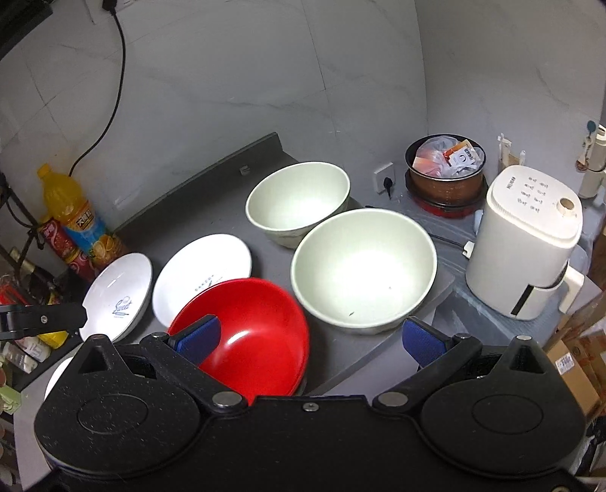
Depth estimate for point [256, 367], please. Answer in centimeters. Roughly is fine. 29
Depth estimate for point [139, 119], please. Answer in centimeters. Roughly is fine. 45
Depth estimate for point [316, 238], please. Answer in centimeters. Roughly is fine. 33
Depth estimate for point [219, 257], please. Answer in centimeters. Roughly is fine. 43
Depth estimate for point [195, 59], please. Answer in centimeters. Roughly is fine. 43
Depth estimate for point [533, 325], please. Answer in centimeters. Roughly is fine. 45
